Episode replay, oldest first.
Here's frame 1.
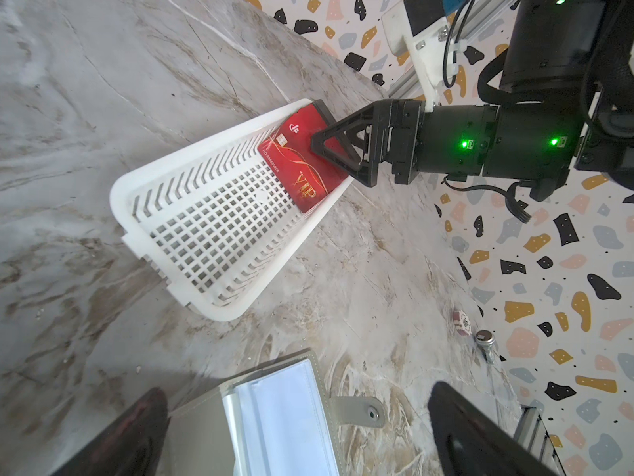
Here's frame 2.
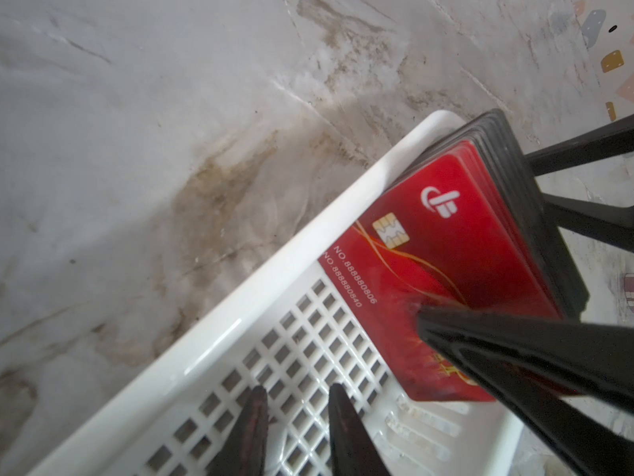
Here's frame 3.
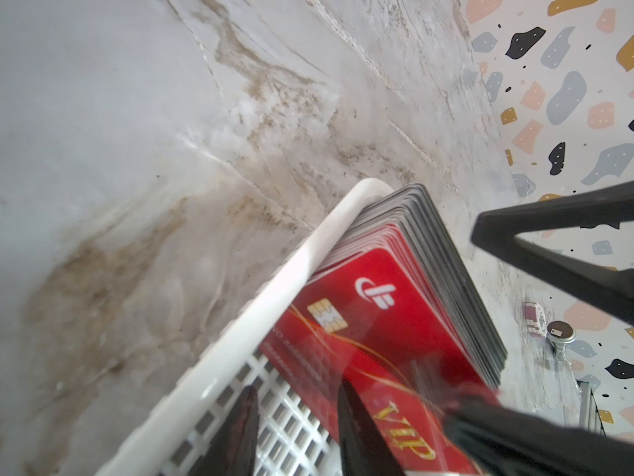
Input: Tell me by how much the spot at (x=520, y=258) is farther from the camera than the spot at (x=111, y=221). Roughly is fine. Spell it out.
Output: four centimetres
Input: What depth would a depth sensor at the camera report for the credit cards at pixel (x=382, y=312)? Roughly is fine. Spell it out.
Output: eight centimetres
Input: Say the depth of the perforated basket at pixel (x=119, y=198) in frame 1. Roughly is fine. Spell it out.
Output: fourteen centimetres
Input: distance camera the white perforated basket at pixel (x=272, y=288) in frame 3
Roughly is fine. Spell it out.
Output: seven centimetres
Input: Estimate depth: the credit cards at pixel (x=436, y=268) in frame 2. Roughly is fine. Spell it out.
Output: nine centimetres
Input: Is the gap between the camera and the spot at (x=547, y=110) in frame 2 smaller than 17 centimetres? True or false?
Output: false
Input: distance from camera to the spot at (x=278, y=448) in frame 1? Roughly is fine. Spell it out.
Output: nineteen centimetres
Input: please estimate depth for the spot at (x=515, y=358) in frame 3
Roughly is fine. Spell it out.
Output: twenty-eight centimetres
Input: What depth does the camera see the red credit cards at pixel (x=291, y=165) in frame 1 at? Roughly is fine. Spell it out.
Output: twenty-nine centimetres
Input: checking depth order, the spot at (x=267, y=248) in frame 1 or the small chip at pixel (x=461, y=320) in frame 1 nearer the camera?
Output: the spot at (x=267, y=248) in frame 1
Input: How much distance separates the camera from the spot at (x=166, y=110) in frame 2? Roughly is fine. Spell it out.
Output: nine centimetres
